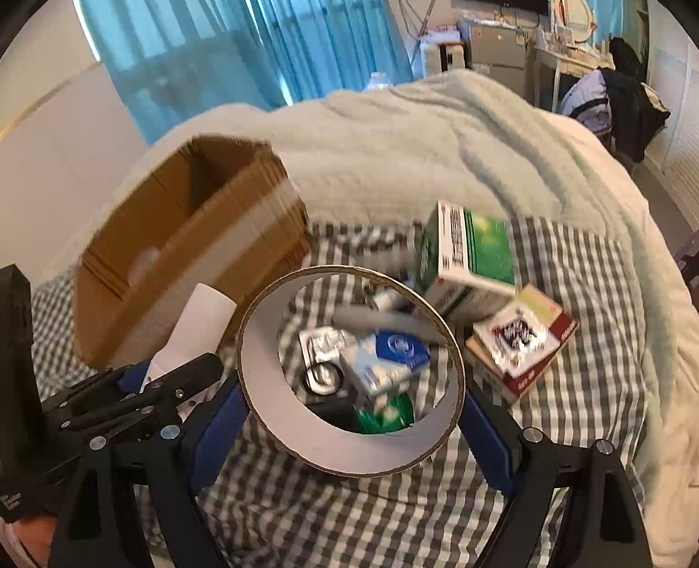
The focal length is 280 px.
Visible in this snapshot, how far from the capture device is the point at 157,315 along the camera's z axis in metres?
0.214

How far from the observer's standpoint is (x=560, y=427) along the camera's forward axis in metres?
0.174

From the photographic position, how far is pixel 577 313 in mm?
230

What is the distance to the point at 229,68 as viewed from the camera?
1231 millimetres

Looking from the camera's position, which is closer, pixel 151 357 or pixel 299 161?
pixel 151 357

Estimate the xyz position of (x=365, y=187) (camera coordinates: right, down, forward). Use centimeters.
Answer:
(2.2, -13.3, 37.9)

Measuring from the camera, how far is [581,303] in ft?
0.752

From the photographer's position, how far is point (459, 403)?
0.088 m

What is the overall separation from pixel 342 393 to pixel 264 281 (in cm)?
14.9

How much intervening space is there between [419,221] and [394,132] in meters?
0.266

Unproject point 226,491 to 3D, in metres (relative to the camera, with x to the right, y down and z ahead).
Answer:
(-0.124, 0.206, 0.208)

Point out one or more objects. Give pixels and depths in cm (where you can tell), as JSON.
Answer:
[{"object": "bed", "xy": [445, 140], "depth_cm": 44.3}, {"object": "tape ring", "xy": [353, 380]}]

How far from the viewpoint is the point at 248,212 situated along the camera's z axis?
24.8 cm

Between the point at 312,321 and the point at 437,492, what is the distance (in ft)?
0.718

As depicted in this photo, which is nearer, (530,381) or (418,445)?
(418,445)

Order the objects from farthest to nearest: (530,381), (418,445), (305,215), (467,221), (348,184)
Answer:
(348,184) > (305,215) > (467,221) > (530,381) > (418,445)

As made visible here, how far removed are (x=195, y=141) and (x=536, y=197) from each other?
19.66 inches

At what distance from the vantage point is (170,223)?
380 millimetres
